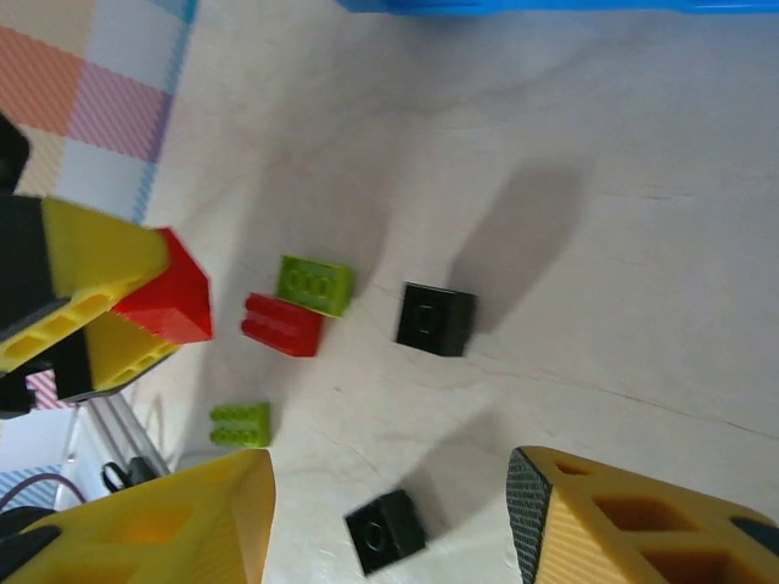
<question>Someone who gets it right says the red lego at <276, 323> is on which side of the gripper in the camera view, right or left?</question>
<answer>left</answer>
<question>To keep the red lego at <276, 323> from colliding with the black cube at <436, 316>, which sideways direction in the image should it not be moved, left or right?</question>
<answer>right</answer>
